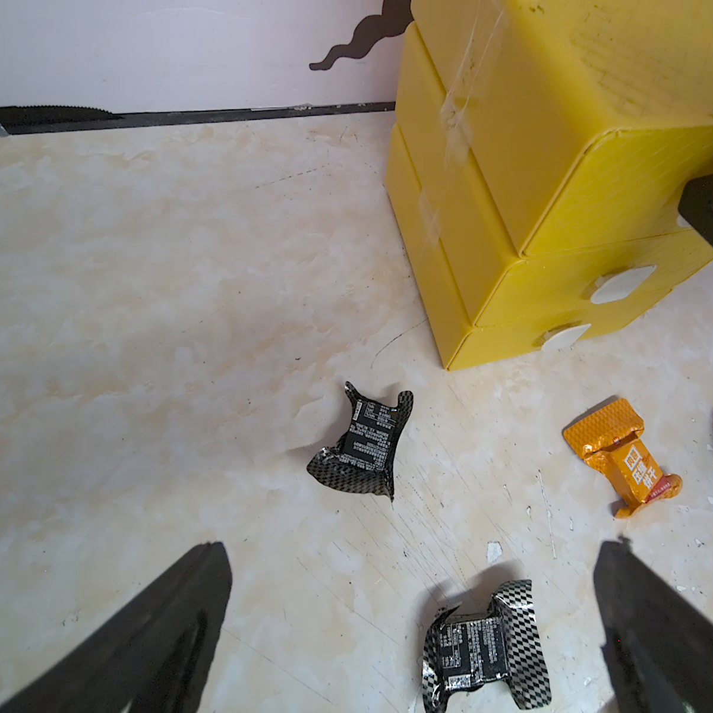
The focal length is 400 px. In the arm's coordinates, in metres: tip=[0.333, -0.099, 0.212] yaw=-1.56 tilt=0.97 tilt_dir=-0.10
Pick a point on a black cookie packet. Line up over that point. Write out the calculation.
Black cookie packet: pixel (352, 466)
Spot straight below the gripper: (359, 570)
Gap right in the picture ≈ -0.007 m
Gap up in the picture ≈ 0.060 m
Picture right, in the arm's axes = (cos(yaw), sin(yaw)) = (cos(-1.56), sin(-1.56)) = (0.011, -1.000)
Picture up, in the arm's axes = (-sin(yaw), cos(yaw)) = (1.000, 0.011)
Move = gap right × picture right + gap up × picture up = -0.007 × (0.011, -1.000) + 0.060 × (1.000, 0.011) = (0.060, 0.008) m
New position = tip + move = (0.333, -0.099) + (0.060, 0.008) = (0.393, -0.091) m
Distance to move = √(0.060² + 0.008²) = 0.061 m
Already lined up (within 0.02 m)? 0.061 ≥ 0.02, so no
